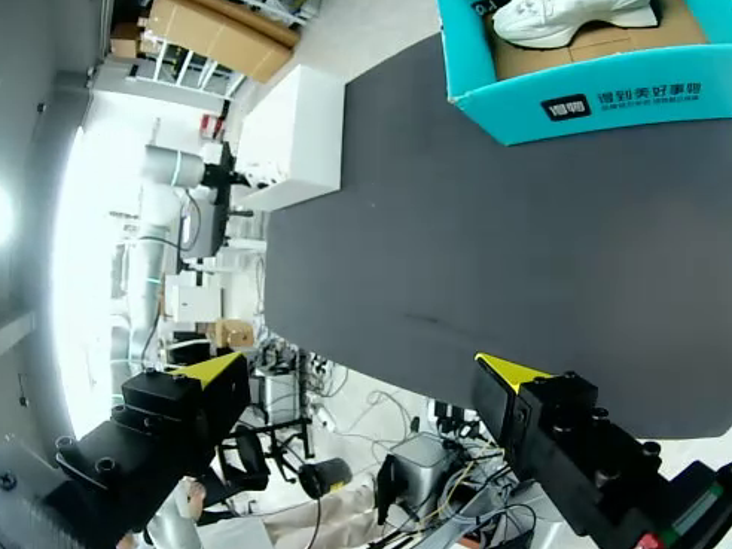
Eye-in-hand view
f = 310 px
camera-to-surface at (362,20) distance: 1.9m
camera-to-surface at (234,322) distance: 3.0m
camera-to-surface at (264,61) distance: 2.9m
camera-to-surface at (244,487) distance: 1.8m
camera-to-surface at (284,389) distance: 2.1m
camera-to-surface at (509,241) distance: 0.4m
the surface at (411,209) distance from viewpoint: 0.6m
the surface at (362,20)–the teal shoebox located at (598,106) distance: 2.5m
